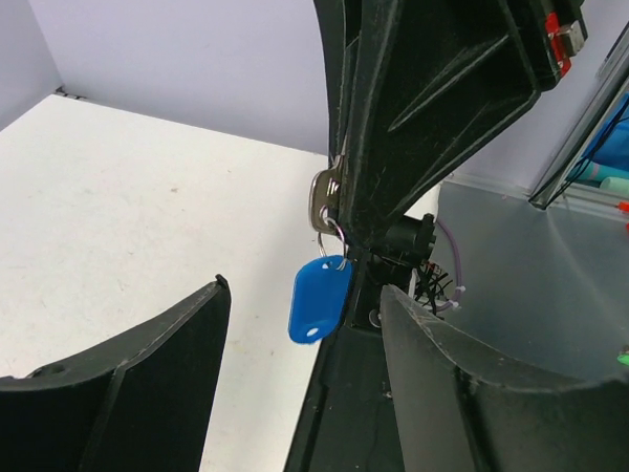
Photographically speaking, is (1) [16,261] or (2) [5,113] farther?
(2) [5,113]

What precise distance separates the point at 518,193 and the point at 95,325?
0.74 metres

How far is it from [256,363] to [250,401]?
4.8 cm

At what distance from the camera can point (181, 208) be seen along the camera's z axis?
2.257 ft

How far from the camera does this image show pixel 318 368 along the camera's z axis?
52.3cm

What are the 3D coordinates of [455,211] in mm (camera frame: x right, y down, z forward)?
(251, -43, 732)

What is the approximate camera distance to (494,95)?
5.59 inches

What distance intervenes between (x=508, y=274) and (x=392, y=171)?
0.59 meters

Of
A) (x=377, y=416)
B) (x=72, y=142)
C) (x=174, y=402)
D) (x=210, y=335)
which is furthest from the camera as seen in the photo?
(x=72, y=142)

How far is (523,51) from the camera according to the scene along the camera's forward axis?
130 millimetres

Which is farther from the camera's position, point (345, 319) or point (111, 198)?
point (111, 198)

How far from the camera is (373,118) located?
0.403 feet

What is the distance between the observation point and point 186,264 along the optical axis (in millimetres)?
613

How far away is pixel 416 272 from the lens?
632mm

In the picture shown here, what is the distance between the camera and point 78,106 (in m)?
0.85

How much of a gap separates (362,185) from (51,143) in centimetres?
83.8

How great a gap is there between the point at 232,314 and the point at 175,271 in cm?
11.3

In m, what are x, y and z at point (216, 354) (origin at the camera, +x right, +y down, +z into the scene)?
(-0.032, 0.038, 0.133)

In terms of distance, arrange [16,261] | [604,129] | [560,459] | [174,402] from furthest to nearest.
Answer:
[604,129] → [16,261] → [174,402] → [560,459]

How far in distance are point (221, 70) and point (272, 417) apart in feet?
2.05

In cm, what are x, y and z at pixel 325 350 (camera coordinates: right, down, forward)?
(1.5, 15.1, 54.0)

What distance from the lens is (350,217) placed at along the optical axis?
127mm

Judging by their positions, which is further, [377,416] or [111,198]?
[111,198]
